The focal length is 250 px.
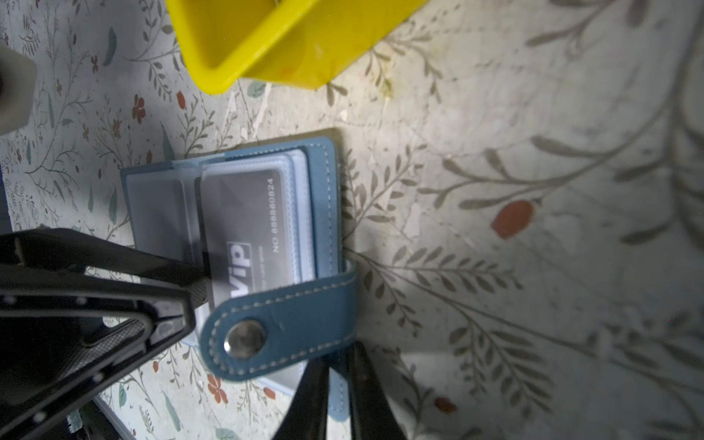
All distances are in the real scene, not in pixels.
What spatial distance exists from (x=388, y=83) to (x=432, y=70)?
13mm

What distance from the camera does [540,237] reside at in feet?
0.207

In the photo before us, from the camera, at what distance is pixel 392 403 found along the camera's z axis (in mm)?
91

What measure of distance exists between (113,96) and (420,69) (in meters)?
0.209

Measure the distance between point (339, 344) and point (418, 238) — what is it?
0.039 metres

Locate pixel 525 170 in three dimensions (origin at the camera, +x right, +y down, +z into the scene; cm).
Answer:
(4.7, -1.1, 6.3)

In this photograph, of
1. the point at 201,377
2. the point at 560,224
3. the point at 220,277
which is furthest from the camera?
the point at 201,377

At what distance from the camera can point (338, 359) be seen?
9.0cm

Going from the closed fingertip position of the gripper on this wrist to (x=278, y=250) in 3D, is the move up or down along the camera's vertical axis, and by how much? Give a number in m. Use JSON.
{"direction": "up", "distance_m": 0.038}

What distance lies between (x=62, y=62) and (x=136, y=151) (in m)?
0.138

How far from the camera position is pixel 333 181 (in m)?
0.084

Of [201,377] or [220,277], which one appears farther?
[201,377]

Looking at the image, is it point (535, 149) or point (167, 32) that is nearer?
point (535, 149)

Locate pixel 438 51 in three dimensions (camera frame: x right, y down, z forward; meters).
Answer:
(0.027, -0.043, 0.069)

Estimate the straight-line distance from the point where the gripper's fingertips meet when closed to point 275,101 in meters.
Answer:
0.098

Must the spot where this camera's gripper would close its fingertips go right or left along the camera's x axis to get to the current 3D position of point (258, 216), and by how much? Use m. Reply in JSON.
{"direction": "left", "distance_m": 0.034}

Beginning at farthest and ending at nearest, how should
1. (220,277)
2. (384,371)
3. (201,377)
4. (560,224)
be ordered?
(201,377)
(220,277)
(384,371)
(560,224)

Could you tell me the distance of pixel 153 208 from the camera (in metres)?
0.138

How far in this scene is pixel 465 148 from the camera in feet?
0.227

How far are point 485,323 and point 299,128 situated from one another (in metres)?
0.088

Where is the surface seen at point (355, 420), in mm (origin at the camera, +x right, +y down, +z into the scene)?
(4, 52, 67)

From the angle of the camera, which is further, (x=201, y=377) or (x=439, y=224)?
(x=201, y=377)

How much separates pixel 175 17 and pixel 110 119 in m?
0.171

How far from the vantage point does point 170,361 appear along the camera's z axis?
0.576 ft

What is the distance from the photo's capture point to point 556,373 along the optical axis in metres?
0.065

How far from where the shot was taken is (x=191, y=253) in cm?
12.6

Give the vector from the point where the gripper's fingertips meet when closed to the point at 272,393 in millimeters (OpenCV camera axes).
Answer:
(-35, 32, 28)
